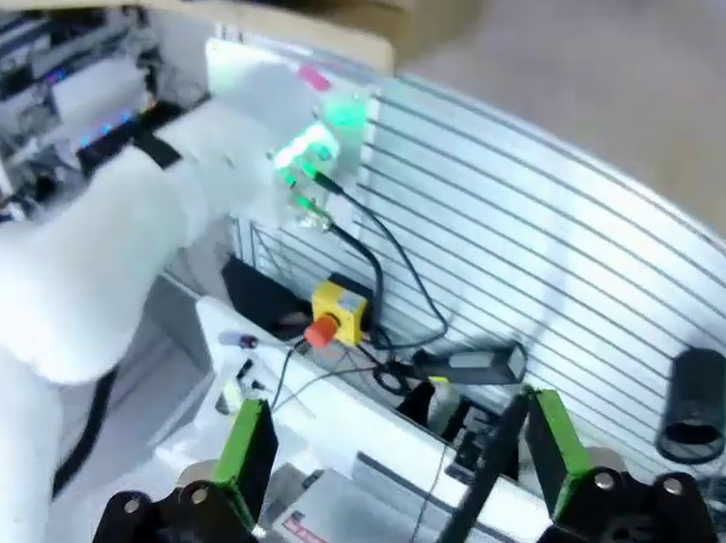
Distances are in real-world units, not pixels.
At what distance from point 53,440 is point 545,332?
1.768ft

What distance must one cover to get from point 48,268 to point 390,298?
1.470 ft

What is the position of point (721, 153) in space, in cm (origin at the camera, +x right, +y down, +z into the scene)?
(18.6, -6.4, 18.2)

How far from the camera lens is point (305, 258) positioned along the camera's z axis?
2.246 ft

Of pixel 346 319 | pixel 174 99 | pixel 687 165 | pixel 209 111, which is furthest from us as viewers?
pixel 174 99

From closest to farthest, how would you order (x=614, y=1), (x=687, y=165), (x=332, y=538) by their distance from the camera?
(x=614, y=1) < (x=687, y=165) < (x=332, y=538)

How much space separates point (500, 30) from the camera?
0.707 ft

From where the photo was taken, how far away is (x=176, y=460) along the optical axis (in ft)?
2.17

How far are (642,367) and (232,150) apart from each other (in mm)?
506

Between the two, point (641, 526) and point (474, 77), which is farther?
point (474, 77)

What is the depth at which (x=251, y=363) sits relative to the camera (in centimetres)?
76.3

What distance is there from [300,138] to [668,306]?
0.42 metres

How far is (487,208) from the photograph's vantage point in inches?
18.13

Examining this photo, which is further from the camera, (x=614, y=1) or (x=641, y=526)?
(x=614, y=1)

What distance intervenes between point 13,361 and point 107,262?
12.7 centimetres

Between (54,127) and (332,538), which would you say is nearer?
(332,538)

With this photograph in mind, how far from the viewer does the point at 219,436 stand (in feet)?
2.24

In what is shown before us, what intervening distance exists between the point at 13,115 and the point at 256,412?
2158 millimetres

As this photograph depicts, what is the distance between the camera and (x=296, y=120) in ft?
1.54

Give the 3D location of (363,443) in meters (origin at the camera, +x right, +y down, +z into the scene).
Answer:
(-0.001, 0.288, 0.735)

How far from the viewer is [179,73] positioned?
71.35 inches

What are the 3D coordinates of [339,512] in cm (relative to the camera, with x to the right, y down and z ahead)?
(-5.1, 48.9, 84.5)

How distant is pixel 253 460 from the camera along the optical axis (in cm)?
11.3
